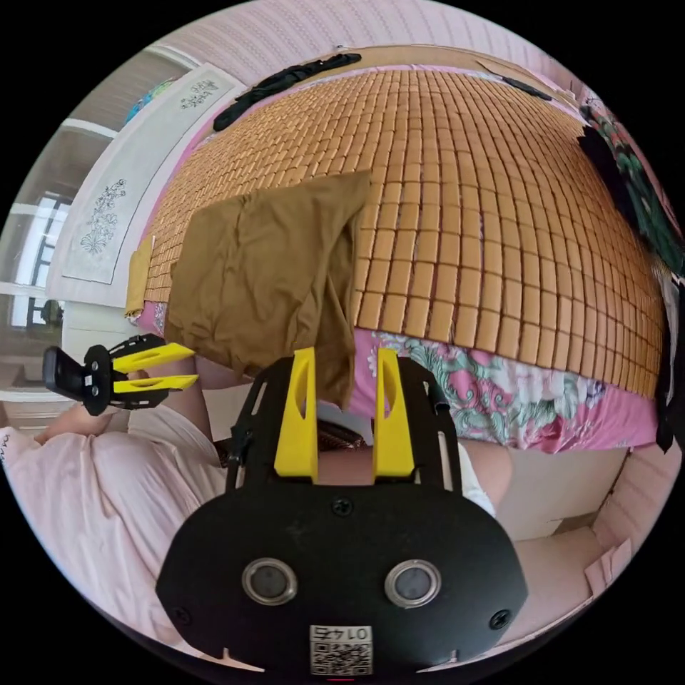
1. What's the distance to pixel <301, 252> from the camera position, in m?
About 0.262 meters.
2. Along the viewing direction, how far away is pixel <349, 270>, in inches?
About 9.8 inches.
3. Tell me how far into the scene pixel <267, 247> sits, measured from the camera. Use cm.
About 28.6 centimeters.
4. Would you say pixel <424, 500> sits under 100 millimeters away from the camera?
Yes.
